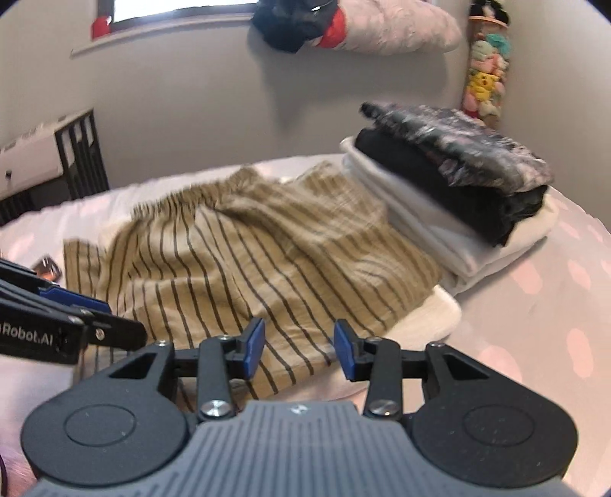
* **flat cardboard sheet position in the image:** not in view
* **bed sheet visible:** yes
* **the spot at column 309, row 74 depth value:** 116.3 centimeters
